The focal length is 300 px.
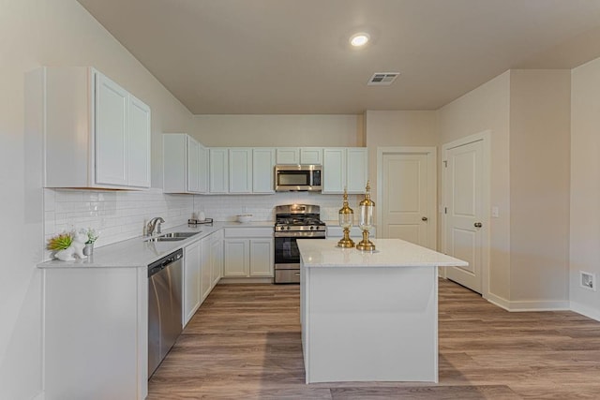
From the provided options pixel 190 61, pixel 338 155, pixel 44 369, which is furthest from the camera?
pixel 338 155

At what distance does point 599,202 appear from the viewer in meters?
3.14

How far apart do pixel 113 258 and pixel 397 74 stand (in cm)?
334

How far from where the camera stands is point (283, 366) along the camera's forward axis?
2332 millimetres

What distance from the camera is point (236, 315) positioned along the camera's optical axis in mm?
3348

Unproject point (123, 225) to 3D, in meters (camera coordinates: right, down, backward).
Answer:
(-1.66, 0.24, -2.83)

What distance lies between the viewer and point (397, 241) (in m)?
2.79

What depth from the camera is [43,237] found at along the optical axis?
189 centimetres

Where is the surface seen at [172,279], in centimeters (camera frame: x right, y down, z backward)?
(-104, 65, -246)

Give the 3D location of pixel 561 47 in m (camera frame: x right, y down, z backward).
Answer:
(2.50, -1.46, -2.88)

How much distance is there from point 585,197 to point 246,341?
387 cm

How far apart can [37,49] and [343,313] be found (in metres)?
2.60

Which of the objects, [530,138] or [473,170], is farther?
[473,170]

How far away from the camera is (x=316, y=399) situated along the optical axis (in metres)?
1.95

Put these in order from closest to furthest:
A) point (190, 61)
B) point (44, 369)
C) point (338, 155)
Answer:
point (44, 369) → point (190, 61) → point (338, 155)

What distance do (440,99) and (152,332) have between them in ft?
14.8

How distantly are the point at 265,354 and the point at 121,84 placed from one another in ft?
9.04

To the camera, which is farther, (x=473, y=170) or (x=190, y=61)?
(x=473, y=170)

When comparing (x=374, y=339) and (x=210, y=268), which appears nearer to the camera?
(x=374, y=339)

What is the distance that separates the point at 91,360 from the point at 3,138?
138 centimetres

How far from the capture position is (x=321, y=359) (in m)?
2.11

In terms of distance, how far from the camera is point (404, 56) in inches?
120

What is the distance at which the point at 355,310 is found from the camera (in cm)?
210
